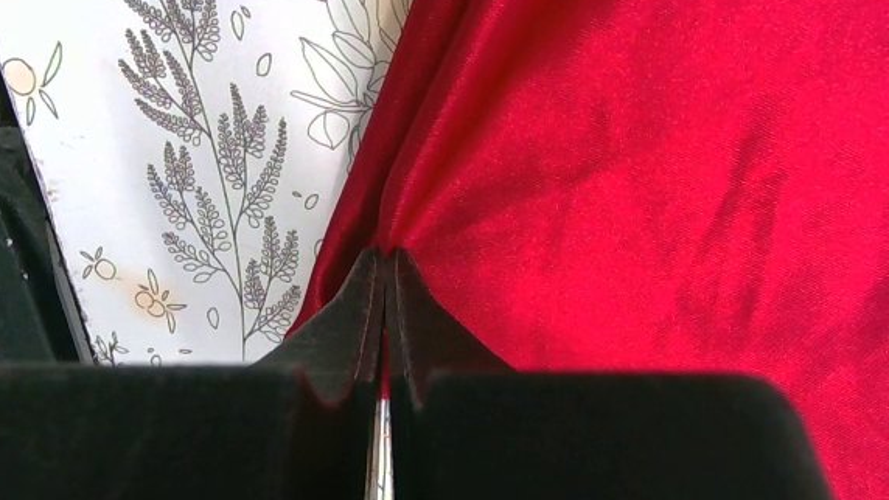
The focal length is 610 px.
claw tip to the red cloth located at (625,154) distance: 6 centimetres.
